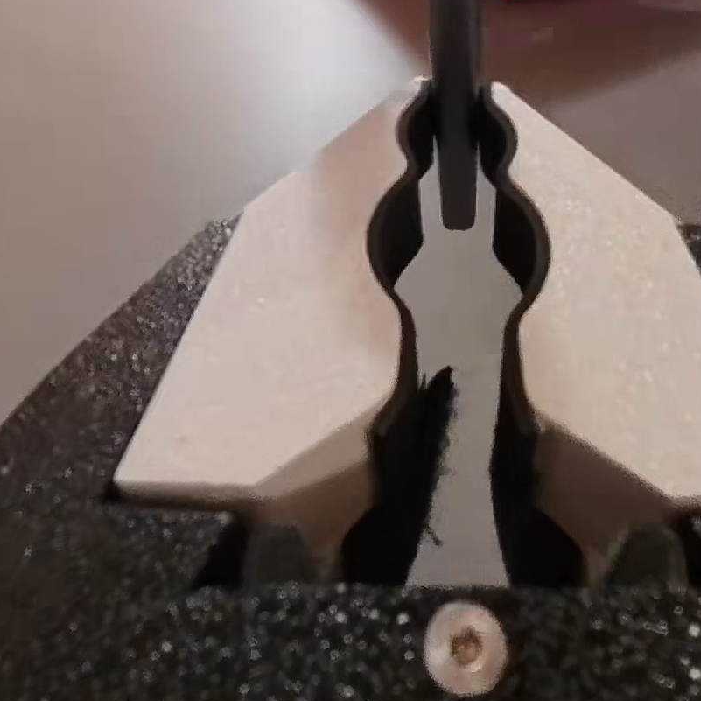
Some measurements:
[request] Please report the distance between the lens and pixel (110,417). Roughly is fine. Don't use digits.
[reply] Eight centimetres
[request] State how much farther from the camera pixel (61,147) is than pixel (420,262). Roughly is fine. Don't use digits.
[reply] Four centimetres
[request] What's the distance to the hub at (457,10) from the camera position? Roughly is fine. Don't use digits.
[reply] Nine centimetres
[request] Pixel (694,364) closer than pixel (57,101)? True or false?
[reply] True
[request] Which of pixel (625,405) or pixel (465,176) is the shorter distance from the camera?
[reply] Pixel (625,405)
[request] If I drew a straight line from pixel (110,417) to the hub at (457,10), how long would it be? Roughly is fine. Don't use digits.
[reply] Seven centimetres
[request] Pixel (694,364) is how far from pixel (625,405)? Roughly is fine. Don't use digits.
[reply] One centimetre
